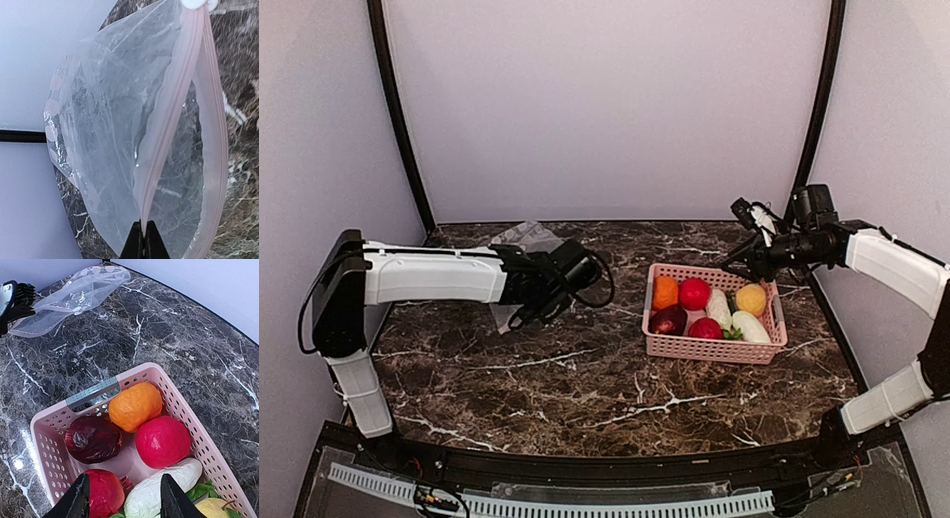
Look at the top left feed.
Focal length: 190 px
the spot at (x=241, y=98) z-depth:
15.9 centimeters
the spot at (x=186, y=85) camera depth:
17.4 centimeters
range to the spot at (x=30, y=236):
39.8 centimeters
the spot at (x=182, y=150) observed depth:
20.3 centimeters
the spot at (x=80, y=22) distance to camera:
38.1 centimeters
camera depth of the spot at (x=241, y=154):
15.6 centimeters
the spot at (x=241, y=98) ↔ the spot at (x=254, y=165) distance:
6.7 centimeters
